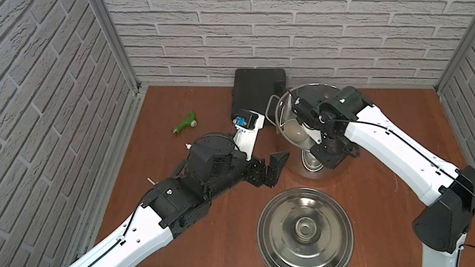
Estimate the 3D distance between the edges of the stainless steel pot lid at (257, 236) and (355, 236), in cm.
26.5
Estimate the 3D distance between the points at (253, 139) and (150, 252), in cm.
25.5
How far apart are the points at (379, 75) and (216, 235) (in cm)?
82.9
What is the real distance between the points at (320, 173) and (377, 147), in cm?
45.2
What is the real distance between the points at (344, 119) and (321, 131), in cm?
9.1
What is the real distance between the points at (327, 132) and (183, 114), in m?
0.685
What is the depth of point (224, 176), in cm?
54.8
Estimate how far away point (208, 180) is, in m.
0.531
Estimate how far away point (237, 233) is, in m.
0.880
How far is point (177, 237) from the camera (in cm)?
51.5
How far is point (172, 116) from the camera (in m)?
1.138
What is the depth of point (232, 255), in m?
0.844
